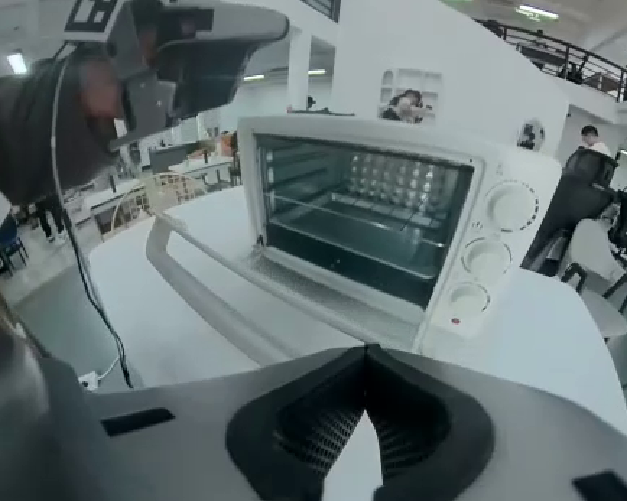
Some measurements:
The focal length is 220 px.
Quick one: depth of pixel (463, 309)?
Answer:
0.23 metres
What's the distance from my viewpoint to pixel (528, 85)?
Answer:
1.67 metres
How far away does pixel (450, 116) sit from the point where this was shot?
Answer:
2.53 metres
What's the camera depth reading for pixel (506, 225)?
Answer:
0.16 metres
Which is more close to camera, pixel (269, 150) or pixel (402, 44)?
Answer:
pixel (269, 150)
